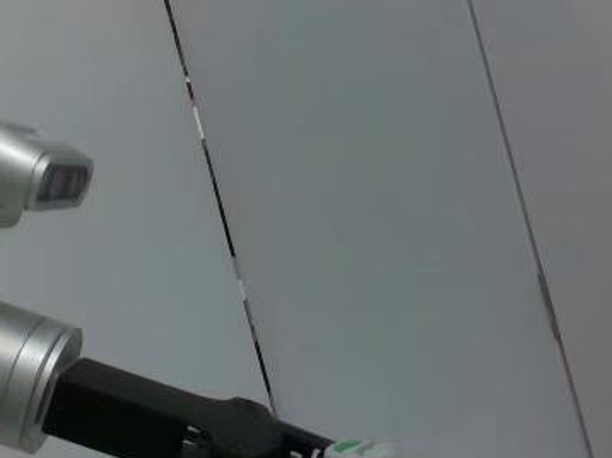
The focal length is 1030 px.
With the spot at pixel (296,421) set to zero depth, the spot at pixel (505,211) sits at -12 in.
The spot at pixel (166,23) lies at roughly 40 in from the camera.
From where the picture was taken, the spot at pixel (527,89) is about 26 in away.
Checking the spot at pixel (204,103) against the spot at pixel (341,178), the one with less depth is the spot at pixel (341,178).
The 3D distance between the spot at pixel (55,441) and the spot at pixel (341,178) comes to 14 in.
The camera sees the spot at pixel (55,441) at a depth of 37 in.
